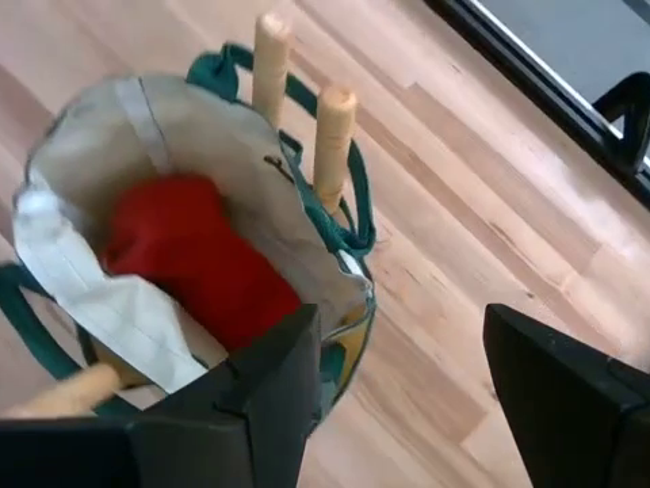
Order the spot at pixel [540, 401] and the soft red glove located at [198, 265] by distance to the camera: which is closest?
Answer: That's the spot at pixel [540, 401].
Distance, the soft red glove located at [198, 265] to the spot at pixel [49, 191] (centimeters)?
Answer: About 8.6 cm, straight-line.
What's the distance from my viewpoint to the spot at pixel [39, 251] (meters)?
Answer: 0.223 m.
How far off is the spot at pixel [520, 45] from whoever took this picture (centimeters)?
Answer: Maybe 39.5 cm.
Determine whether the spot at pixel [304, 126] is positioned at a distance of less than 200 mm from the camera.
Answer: No.
